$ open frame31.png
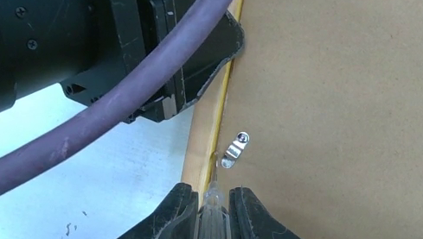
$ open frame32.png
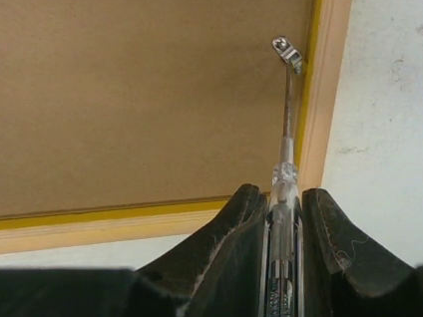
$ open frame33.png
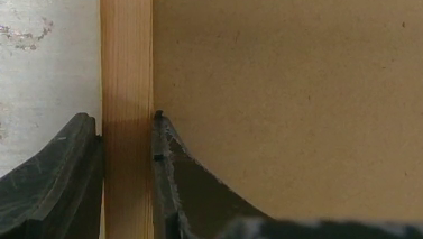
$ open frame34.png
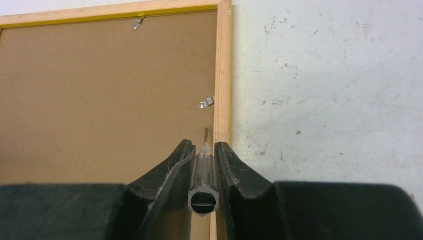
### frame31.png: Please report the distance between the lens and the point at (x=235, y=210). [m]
0.110 m

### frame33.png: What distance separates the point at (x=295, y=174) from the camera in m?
0.168 m

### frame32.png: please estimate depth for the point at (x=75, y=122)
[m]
0.212 m

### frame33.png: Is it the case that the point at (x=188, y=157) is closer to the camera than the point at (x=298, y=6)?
yes

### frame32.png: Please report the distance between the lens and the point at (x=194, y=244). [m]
0.091 m

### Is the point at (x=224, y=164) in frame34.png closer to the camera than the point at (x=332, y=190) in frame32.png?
yes

